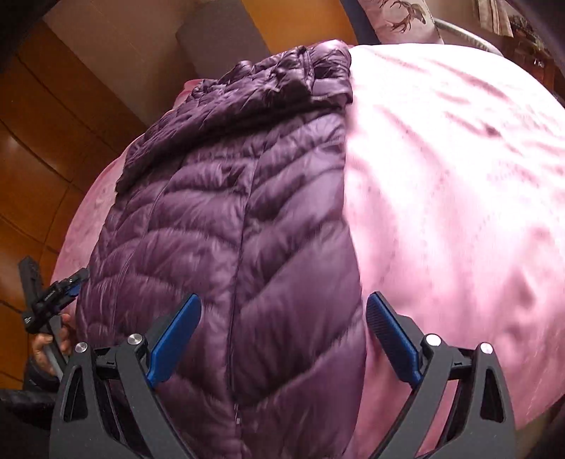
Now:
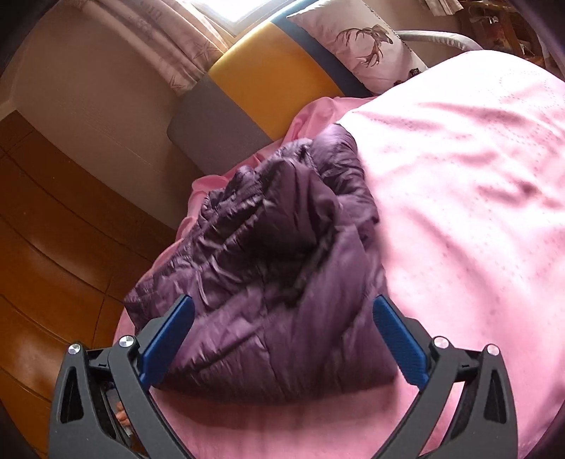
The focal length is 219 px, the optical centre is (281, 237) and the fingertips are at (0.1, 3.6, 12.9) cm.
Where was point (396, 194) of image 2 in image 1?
[372, 97]
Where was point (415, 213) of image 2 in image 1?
[386, 110]
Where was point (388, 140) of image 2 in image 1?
[380, 67]
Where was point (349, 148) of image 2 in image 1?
[343, 55]
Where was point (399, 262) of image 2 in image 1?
[361, 134]
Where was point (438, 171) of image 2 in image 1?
[415, 94]
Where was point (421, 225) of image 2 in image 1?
[389, 117]
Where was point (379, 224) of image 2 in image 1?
[352, 104]
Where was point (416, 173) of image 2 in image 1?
[395, 90]
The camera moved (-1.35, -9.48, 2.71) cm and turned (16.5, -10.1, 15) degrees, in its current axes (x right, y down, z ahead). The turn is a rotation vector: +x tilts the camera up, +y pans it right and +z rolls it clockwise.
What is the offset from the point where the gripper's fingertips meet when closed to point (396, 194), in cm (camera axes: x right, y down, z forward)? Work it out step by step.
In image 1: (372, 97)
Lens distortion: too large to triangulate
Depth ~ 21.9 cm
Right of the camera ~ 13.0 cm
Down from the camera ~ -4.8 cm
Offset = (right, down, depth) - fingertips = (13.0, -4.8, 21.9) - (0.1, 3.6, 12.9) = (12.9, -8.4, 9.0) cm
Is that point where the fingertips would close? no
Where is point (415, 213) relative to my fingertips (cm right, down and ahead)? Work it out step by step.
In image 1: (386, 110)
Lens distortion: too large to triangulate
Depth ~ 19.1 cm
Right of the camera ~ 13.7 cm
Down from the camera ~ -2.4 cm
Offset = (right, down, depth) - fingertips = (13.7, -2.4, 19.1) - (0.1, 3.6, 12.9) = (13.6, -6.0, 6.2) cm
Is that point where the fingertips would close? no
